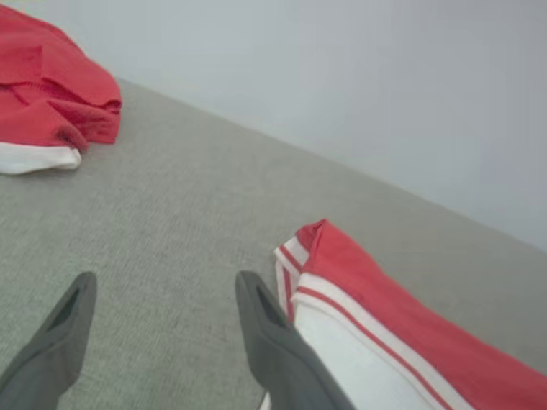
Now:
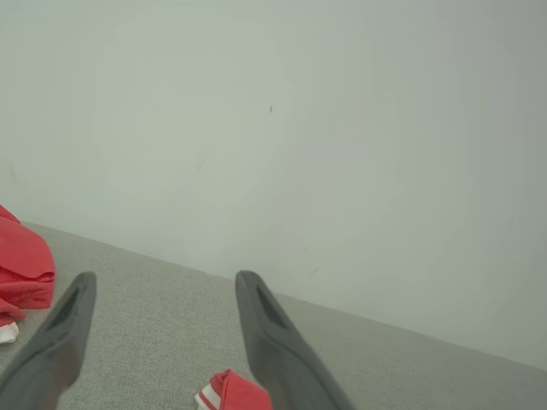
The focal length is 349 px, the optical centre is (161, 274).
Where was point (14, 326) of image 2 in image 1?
[76, 152]
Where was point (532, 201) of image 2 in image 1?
out of view
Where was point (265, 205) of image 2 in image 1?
[375, 68]
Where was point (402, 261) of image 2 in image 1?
[533, 160]
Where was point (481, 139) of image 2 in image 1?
out of view
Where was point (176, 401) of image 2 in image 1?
[252, 253]
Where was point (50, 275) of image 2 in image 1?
[115, 105]
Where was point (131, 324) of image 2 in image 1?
[204, 173]
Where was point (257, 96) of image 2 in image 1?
out of view
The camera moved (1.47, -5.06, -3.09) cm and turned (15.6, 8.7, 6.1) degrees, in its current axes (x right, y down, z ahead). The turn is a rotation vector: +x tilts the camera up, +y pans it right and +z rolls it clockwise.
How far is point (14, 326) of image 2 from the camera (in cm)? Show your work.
Same point in image 1: (76, 152)
Lens distortion: small
With the camera's turn undone = (76, 152) rotated by (-15.6, -8.7, -6.1) degrees = (16, 260)
Disparity in y = 260 − 326 = -66 px
Pixels from centre = 260 − 274 = -14 px
Depth = (focal length × move down − pixels from centre × move ahead) / disparity = (349 × (-5.06) − (-14) × (-3.09)) / (-66) = (-1765.94 − 43.26) / (-66) = -1809.2 / (-66) = 27.4 cm
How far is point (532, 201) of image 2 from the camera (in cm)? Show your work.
Same point in image 1: out of view, so can't triangulate
Depth by eye ≈ 57.5 cm
